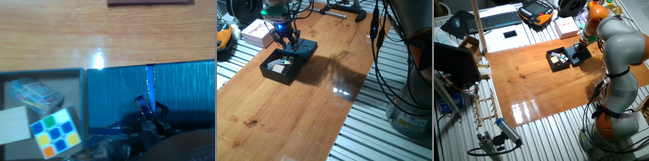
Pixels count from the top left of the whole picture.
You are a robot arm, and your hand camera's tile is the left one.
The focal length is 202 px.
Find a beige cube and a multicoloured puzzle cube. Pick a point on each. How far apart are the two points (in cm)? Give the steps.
Beige cube: pixel (11, 125), depth ≈ 29.6 cm
Multicoloured puzzle cube: pixel (56, 133), depth ≈ 29.2 cm
Difference in the image plane ≈ 6.7 cm
Depth difference = 29.6 - 29.2 = 0.4 cm
Straight-line distance = √(difference in the image plane² + depth difference²) = √(6.7² + 0.4²) = 6.7 cm
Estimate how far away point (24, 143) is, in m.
0.345
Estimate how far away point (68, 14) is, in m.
0.361
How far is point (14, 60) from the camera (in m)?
0.354
